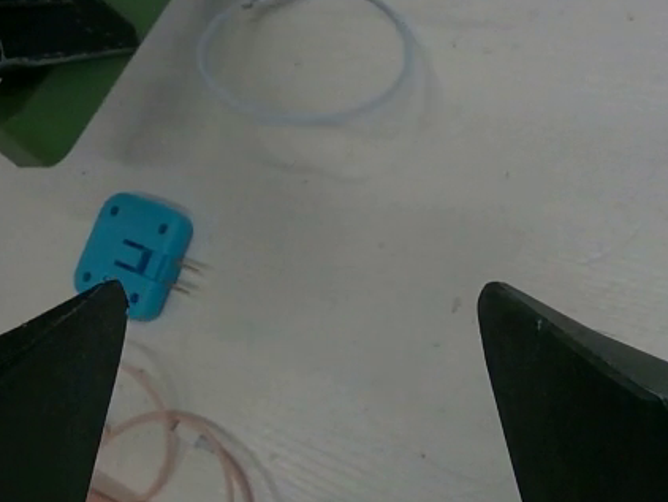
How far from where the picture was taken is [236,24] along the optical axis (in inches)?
14.39

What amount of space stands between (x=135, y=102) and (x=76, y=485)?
0.302 metres

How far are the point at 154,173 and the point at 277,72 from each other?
0.093 m

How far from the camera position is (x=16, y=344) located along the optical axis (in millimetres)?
102

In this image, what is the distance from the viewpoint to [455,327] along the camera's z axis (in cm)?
28.7

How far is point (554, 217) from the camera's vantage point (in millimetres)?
283

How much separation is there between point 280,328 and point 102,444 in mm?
119

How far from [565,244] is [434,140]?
0.263 feet

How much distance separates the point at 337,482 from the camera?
11.37 inches

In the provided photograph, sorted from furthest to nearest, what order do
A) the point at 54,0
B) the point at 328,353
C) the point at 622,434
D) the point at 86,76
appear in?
1. the point at 328,353
2. the point at 86,76
3. the point at 54,0
4. the point at 622,434

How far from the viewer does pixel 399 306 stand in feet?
0.975

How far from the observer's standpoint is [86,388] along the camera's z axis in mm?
123

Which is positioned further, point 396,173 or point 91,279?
point 91,279

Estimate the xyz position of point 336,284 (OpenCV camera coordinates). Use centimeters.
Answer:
(0.1, 1.6, 31.0)

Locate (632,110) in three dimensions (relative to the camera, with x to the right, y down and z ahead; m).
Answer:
(0.134, -0.064, 0.282)

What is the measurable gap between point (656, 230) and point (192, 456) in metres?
0.241

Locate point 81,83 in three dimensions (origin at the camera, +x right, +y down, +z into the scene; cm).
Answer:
(-11.3, -7.5, 27.1)

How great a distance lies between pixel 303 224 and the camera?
32.3 centimetres

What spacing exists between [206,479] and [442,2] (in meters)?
0.272

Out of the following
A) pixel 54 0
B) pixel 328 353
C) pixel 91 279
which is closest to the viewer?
pixel 54 0

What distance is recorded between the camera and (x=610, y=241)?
27.3 centimetres

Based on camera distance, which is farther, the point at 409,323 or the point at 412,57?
the point at 412,57

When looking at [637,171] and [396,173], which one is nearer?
[637,171]
